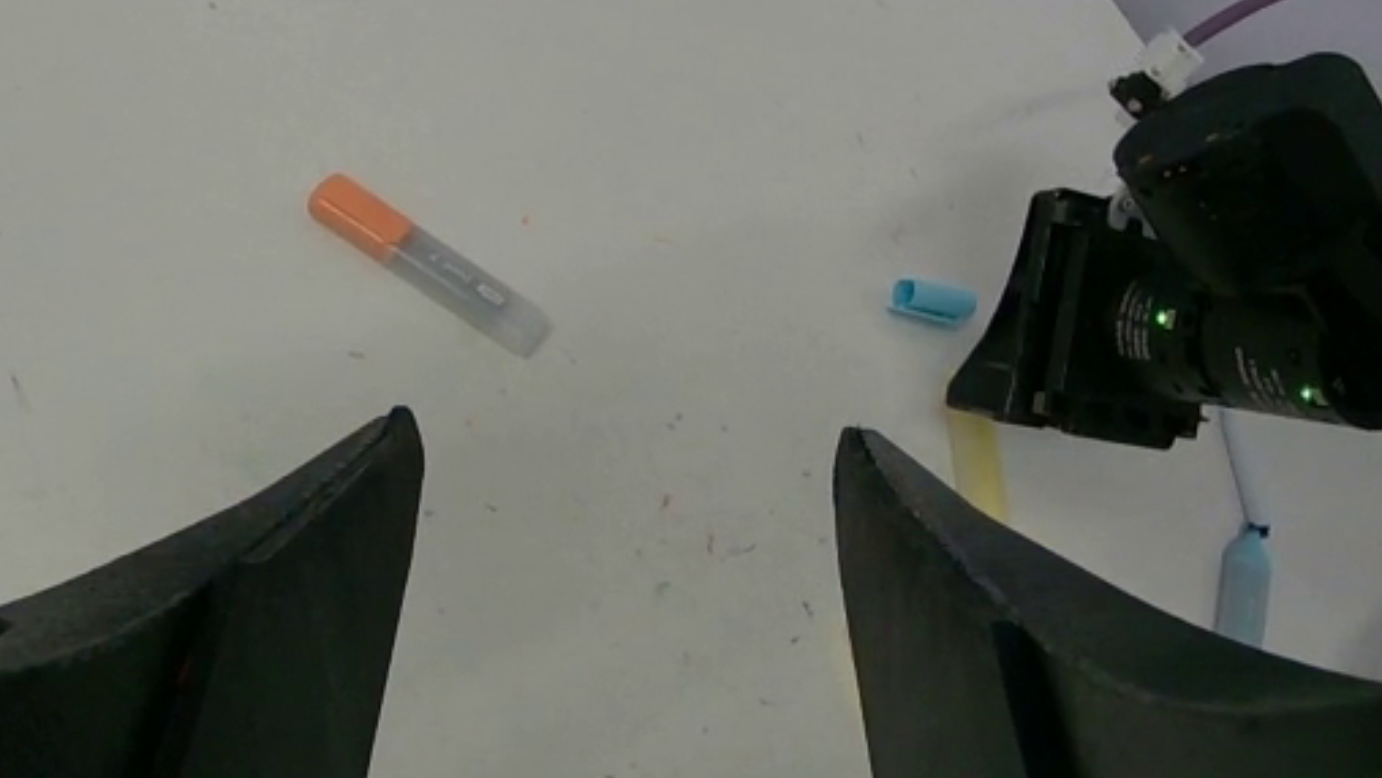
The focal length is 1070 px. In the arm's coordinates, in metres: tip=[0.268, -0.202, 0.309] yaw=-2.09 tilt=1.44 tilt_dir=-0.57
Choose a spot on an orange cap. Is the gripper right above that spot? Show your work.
Orange cap: pixel (338, 205)
Going straight down, the gripper lands at: (372, 758)
Gap right in the picture: about -0.053 m
Gap up in the picture: about 0.221 m
Picture right, in the arm's axes = (cos(yaw), sin(yaw)) = (cos(-2.09), sin(-2.09)) = (-0.496, -0.868)
Picture up, in the arm's axes = (-sin(yaw), cos(yaw)) = (0.868, -0.496)
Move = gap right * picture right + gap up * picture up = -0.053 * (-0.496, -0.868) + 0.221 * (0.868, -0.496) = (0.218, -0.064) m
New position = tip + move = (0.268, -0.202) + (0.218, -0.064) = (0.486, -0.266) m
Distance to move = sqrt(0.218^2 + (-0.064)^2) = 0.227 m
Lined up (within 0.02 m)? 0.227 >= 0.02, so no
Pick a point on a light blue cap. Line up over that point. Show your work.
Light blue cap: pixel (931, 300)
Going straight down, the gripper lands at: (372, 758)
Gap right in the picture: about 0.245 m
Gap up in the picture: about 0.238 m
Picture right, in the arm's axes = (cos(yaw), sin(yaw)) = (cos(-2.09), sin(-2.09)) = (-0.496, -0.868)
Picture up, in the arm's axes = (-sin(yaw), cos(yaw)) = (0.868, -0.496)
Move = gap right * picture right + gap up * picture up = 0.245 * (-0.496, -0.868) + 0.238 * (0.868, -0.496) = (0.085, -0.331) m
New position = tip + move = (0.268, -0.202) + (0.085, -0.331) = (0.353, -0.533) m
Distance to move = sqrt(0.085^2 + (-0.331)^2) = 0.342 m
Lined up to begin with (within 0.02 m)? 0.342 >= 0.02, so no
